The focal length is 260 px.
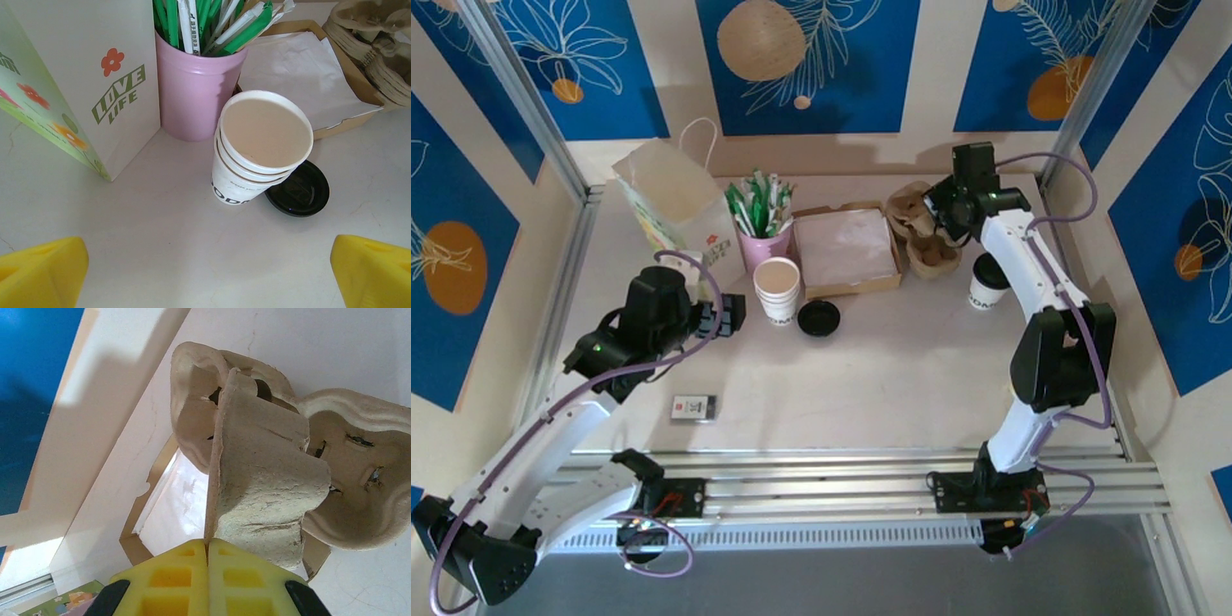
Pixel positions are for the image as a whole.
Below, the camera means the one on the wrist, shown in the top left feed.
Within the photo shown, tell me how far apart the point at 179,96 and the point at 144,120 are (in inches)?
2.32

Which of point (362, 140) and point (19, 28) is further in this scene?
point (362, 140)

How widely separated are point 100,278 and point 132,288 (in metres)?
0.04

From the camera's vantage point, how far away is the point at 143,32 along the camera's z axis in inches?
9.00

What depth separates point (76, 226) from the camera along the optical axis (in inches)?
12.06

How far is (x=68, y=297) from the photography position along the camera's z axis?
0.274 feet

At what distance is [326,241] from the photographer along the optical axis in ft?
1.11

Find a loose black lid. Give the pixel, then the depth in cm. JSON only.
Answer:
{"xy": [300, 191], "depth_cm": 36.0}

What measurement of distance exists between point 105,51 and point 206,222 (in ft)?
0.75

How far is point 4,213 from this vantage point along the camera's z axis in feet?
0.99

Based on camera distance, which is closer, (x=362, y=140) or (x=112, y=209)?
(x=112, y=209)

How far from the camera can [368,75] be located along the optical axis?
0.43 meters

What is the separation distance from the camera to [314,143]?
16.23 inches

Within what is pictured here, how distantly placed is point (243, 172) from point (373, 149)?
31.2 cm

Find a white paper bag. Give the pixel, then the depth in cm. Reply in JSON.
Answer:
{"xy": [80, 76], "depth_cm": 19.2}

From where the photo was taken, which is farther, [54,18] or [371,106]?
[371,106]

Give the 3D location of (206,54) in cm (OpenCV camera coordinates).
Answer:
(0.1, -10.9, 27.9)

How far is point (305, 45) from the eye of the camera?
46.4cm

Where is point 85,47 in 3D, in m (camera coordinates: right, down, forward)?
(-0.085, -0.076, 0.181)
